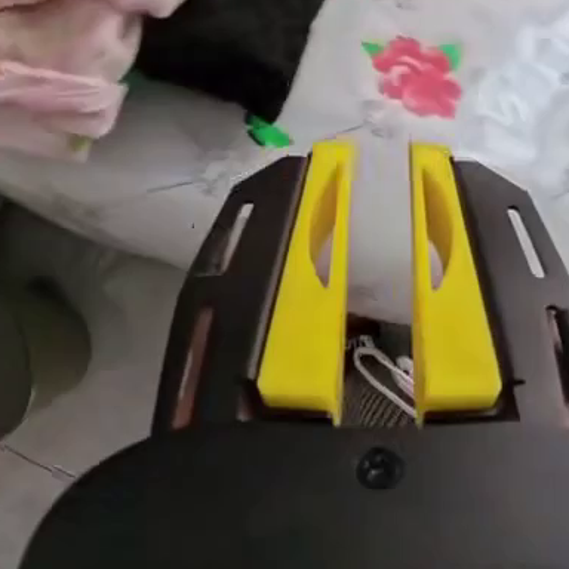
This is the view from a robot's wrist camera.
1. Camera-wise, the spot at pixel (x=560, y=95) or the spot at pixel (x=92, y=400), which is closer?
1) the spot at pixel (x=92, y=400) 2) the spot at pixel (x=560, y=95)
2)
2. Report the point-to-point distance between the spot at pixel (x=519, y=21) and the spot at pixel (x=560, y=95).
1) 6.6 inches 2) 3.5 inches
2)
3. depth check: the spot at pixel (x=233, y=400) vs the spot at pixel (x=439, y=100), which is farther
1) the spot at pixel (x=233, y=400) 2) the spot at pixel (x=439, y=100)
2)
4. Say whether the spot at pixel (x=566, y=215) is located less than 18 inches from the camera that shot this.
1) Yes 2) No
1)
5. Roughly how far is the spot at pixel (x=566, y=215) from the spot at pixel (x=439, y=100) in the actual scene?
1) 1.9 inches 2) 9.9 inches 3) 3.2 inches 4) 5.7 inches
4)
